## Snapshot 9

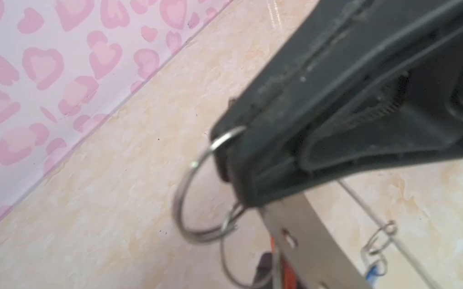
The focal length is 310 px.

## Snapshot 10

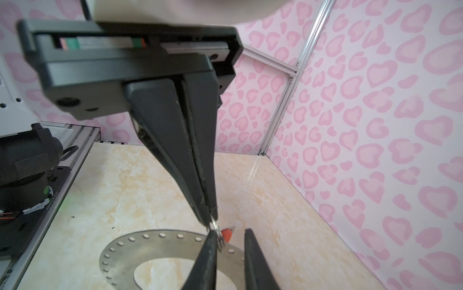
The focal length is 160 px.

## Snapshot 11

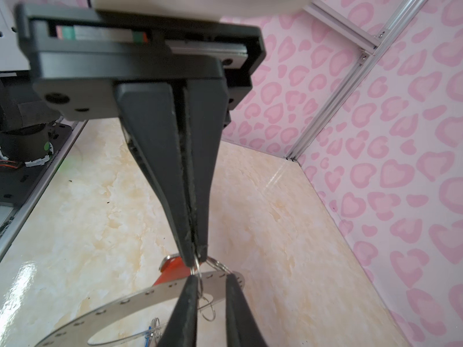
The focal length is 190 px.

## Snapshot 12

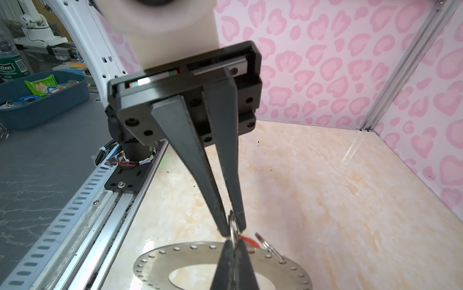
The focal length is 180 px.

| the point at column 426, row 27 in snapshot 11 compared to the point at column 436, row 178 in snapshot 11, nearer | point at column 436, row 178 in snapshot 11 |
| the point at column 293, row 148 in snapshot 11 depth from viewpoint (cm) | 83.3 |
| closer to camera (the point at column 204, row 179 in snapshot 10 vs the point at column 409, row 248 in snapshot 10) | point at column 204, row 179 in snapshot 10 |
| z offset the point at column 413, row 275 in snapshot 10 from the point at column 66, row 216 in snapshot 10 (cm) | 8.0 |
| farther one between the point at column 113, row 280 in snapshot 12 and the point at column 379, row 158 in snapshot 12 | point at column 379, row 158 in snapshot 12 |
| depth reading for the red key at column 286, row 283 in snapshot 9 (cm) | 8.1 |
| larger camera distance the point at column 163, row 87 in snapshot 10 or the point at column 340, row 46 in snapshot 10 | point at column 340, row 46 in snapshot 10 |
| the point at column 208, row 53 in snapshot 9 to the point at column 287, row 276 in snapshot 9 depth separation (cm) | 54.3 |
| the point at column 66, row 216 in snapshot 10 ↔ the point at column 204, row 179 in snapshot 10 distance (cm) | 39.2 |
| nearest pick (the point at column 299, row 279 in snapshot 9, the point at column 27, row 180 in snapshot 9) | point at column 299, row 279 in snapshot 9 |
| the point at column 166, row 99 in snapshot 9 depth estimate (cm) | 58.4 |
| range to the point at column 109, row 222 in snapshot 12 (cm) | 32.0 |
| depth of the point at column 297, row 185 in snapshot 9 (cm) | 6.6 |
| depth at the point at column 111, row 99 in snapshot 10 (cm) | 7.8 |
